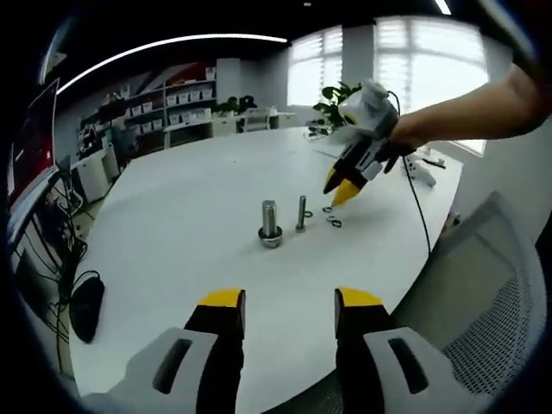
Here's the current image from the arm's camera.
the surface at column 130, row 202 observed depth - 36.6 centimetres
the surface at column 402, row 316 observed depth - 16.1 centimetres
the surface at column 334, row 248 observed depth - 26.3 centimetres
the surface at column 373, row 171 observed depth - 25.2 centimetres
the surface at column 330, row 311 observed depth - 17.8 centimetres
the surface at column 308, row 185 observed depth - 44.7 centimetres
